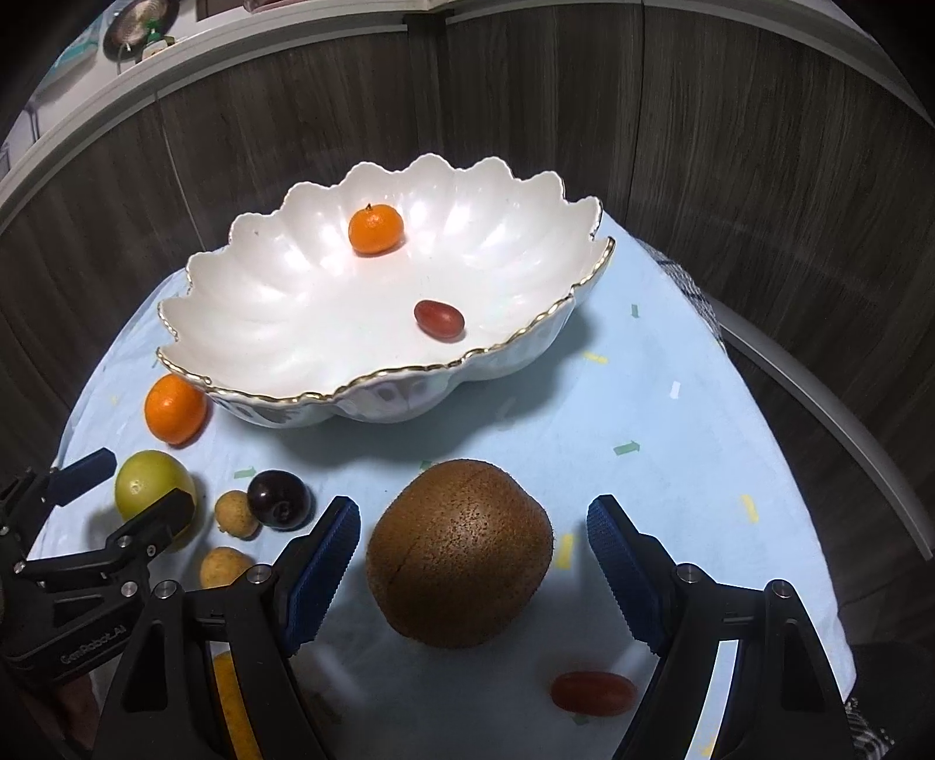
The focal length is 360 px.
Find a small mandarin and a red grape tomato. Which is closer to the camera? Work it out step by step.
Small mandarin: at (376, 229), depth: about 25.5 cm
Red grape tomato: at (439, 318), depth: about 19.3 cm
Comparison: 19.3 < 25.5
Closer: red grape tomato
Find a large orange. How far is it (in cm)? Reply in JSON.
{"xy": [175, 408], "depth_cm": 15.6}
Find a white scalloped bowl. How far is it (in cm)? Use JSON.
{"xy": [246, 328], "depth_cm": 21.0}
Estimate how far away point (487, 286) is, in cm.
23.7
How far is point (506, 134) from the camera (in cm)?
40.7
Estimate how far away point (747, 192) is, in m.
0.21
